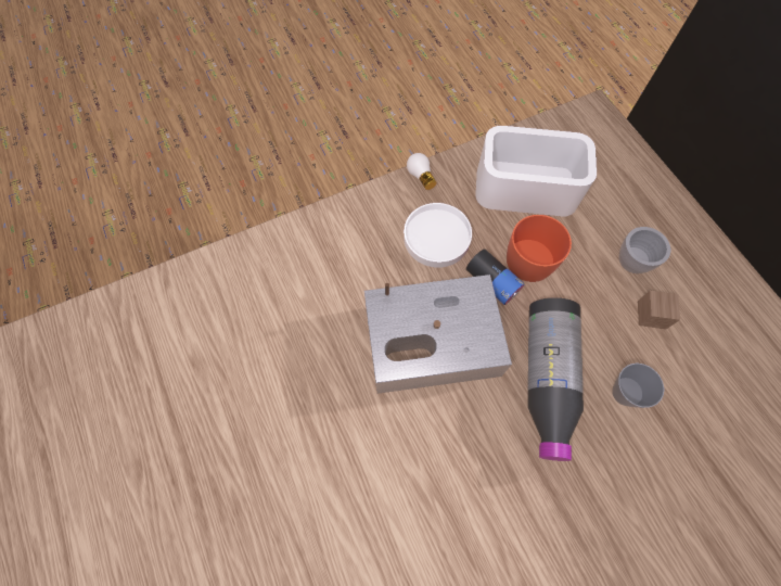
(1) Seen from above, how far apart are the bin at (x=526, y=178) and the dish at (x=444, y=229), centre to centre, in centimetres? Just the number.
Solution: 13.9
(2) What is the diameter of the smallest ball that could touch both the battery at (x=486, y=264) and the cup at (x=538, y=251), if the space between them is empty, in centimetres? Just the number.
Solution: 0.8
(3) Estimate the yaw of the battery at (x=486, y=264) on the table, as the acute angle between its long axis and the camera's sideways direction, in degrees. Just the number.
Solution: 47
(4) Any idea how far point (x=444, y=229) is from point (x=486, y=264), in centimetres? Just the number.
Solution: 8.2
